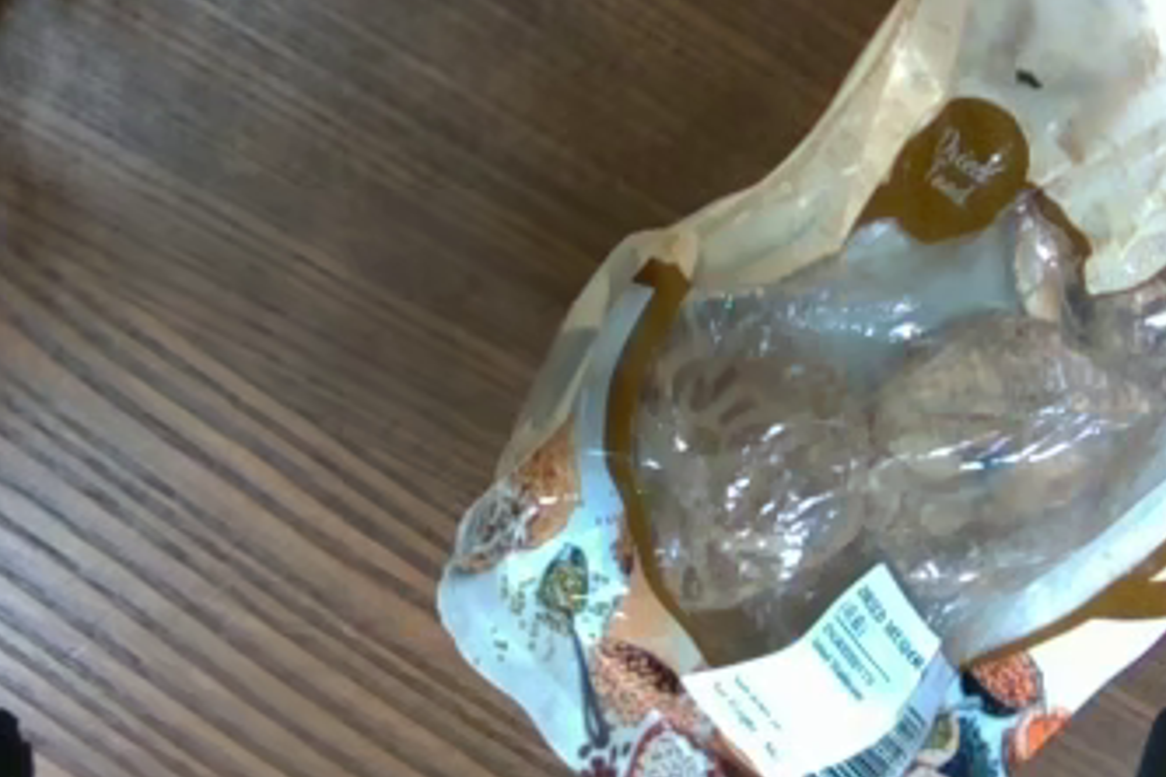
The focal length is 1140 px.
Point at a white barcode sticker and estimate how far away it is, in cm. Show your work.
Pixel: (828, 705)
Edges: (748, 759), (935, 649)
Size in pixels = √((935 − 748)² + (759 − 649)²) = 217 px
Real size ≈ 3.7 cm
Depth = focal length × real size / size in pixels = 1140 × 3.7 / 217 = 19.4 cm
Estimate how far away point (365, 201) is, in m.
0.192
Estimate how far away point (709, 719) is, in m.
0.191
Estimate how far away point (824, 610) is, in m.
0.178
